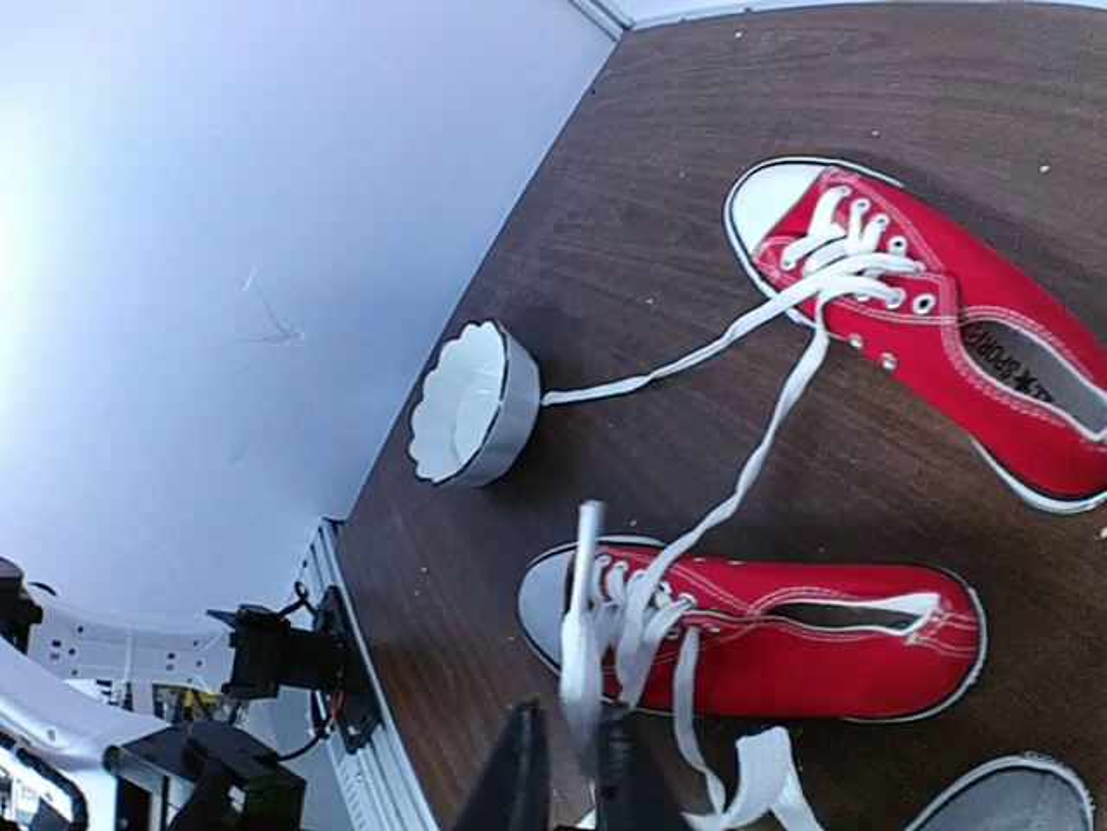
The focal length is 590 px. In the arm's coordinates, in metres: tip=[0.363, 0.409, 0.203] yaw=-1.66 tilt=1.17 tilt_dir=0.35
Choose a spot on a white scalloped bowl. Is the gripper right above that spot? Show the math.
White scalloped bowl: at (493, 407)
Where the gripper would land: (856, 709)
Offset right in the picture ≈ -0.228 m
Offset up in the picture ≈ 0.242 m
Picture right, in the arm's axes = (cos(yaw), sin(yaw)) = (cos(-1.66), sin(-1.66)) = (-0.089, -0.996)
Picture up, in the arm's axes = (-sin(yaw), cos(yaw)) = (0.996, -0.089)
Move = offset right * picture right + offset up * picture up = -0.228 * (-0.089, -0.996) + 0.242 * (0.996, -0.089) = (0.261, 0.206) m
New position = tip + move = (0.363, 0.409) + (0.261, 0.206) = (0.624, 0.615) m
Distance to move = sqrt(0.261^2 + 0.206^2) = 0.333 m
Lined up (within 0.02 m)? 0.333 >= 0.02, so no
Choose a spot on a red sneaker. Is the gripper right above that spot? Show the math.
Red sneaker: at (971, 333)
Where the gripper would land: (856, 709)
Offset right in the picture ≈ 0.084 m
Offset up in the picture ≈ 0.115 m
Picture right, in the arm's axes = (cos(yaw), sin(yaw)) = (cos(-1.66), sin(-1.66)) = (-0.089, -0.996)
Picture up, in the arm's axes = (-sin(yaw), cos(yaw)) = (0.996, -0.089)
Move = offset right * picture right + offset up * picture up = 0.084 * (-0.089, -0.996) + 0.115 * (0.996, -0.089) = (0.107, -0.094) m
New position = tip + move = (0.363, 0.409) + (0.107, -0.094) = (0.470, 0.315) m
Distance to move = sqrt(0.107^2 + (-0.094)^2) = 0.142 m
Lined up (within 0.02 m)? 0.142 >= 0.02, so no
